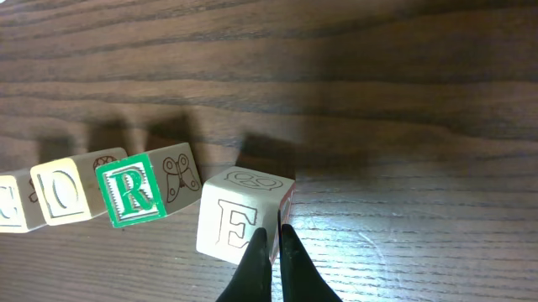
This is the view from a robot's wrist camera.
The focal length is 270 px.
- If a tool sweeps the cube at (150,184) rightward in the camera image, does the cube at (150,184) get closer to the block at (245,194)?
- Yes.
- With only rightward moves allowed in the camera's view, which of the cube at (150,184) or the block at (245,194) should be moved to close the gap between them?
- The cube.
